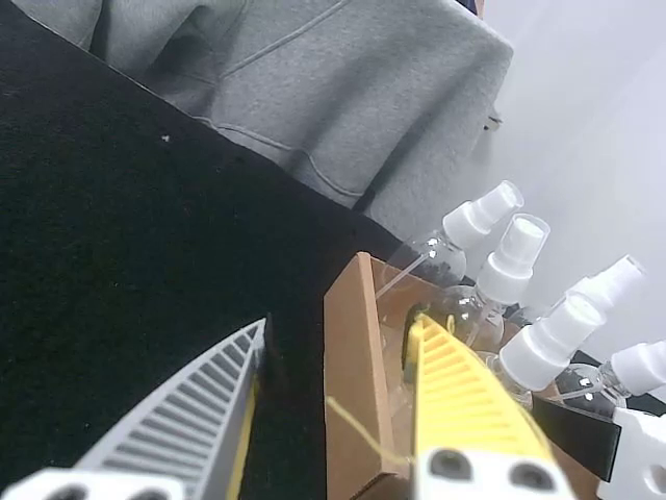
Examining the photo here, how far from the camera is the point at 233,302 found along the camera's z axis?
0.308 metres

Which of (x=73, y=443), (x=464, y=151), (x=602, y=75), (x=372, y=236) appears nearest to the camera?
(x=73, y=443)

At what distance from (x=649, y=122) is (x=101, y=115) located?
863 mm

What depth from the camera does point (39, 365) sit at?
21.5cm

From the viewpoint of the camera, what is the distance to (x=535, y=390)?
0.684 ft

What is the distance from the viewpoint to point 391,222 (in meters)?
0.717

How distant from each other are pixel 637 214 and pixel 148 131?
0.843 m

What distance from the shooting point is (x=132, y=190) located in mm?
340

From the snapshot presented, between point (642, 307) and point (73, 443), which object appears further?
point (642, 307)

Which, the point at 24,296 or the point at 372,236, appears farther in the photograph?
the point at 372,236

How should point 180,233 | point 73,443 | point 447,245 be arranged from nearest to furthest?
point 73,443 → point 447,245 → point 180,233

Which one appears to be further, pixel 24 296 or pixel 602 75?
pixel 602 75

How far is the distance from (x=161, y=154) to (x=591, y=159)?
0.812 metres

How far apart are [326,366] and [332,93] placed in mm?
439

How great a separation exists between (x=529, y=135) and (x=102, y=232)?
0.898 metres

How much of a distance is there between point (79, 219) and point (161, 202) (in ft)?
0.209

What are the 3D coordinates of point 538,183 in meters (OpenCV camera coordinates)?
(0.441, -0.126, 0.970)

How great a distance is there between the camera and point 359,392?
0.796ft

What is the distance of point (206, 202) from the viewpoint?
14.77 inches

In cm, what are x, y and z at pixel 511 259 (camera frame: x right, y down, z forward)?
(9.2, 0.7, 23.0)

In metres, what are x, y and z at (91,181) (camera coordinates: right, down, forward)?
(-0.158, -0.043, 0.324)

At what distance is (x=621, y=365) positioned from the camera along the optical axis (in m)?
0.255

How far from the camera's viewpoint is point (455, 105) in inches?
25.92
